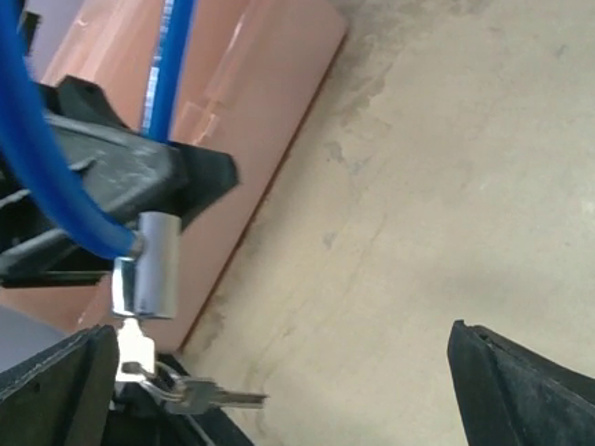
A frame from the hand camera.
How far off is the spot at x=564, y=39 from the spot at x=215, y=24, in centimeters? 29.2 cm
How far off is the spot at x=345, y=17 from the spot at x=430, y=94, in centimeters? 20.1 cm
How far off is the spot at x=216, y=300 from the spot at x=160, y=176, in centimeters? 42.2 cm
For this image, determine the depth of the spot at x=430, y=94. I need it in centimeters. 50.6 cm
